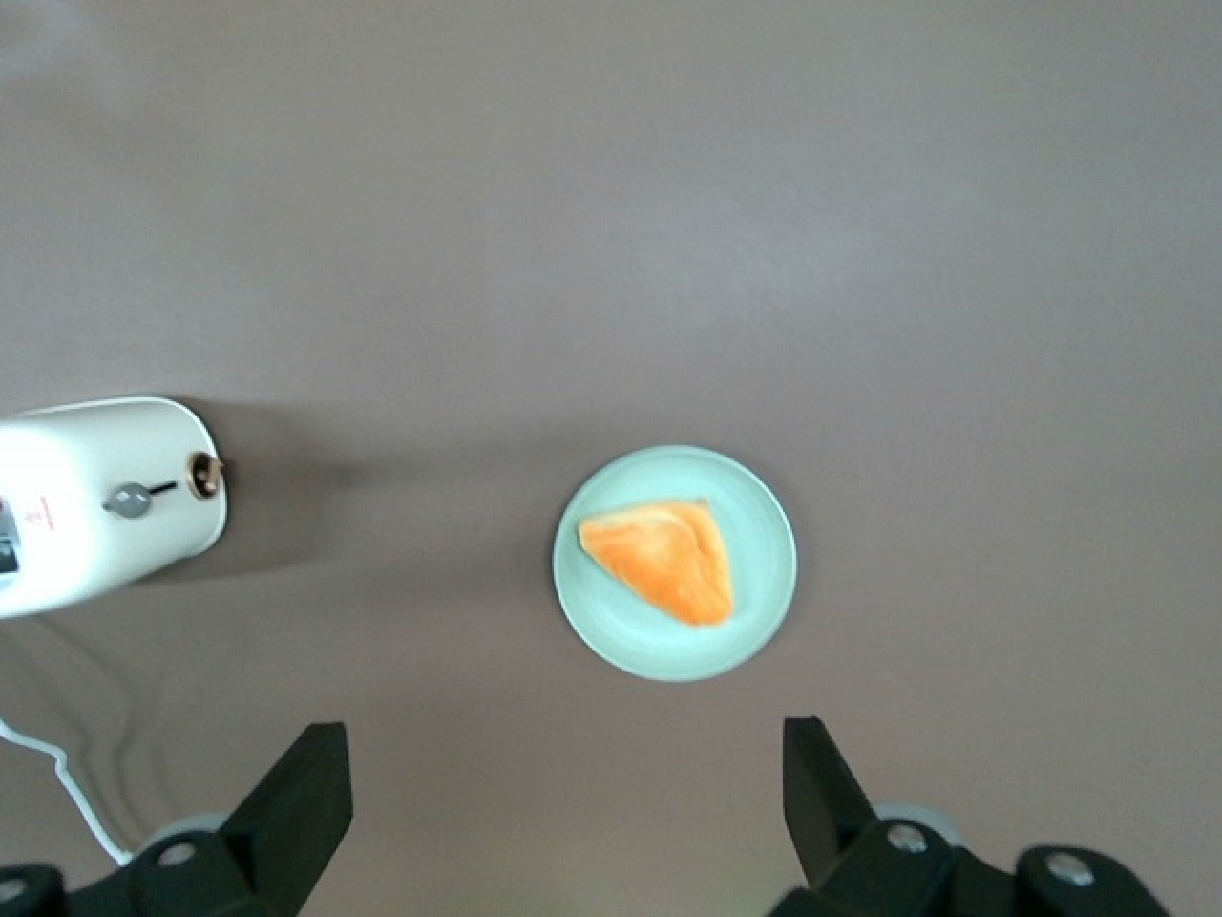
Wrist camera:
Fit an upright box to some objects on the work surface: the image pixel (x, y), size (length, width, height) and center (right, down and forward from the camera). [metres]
light green plate: [632, 637], [0.199, 0.197, 0.019], [0.054, 0.088, 0.621] m

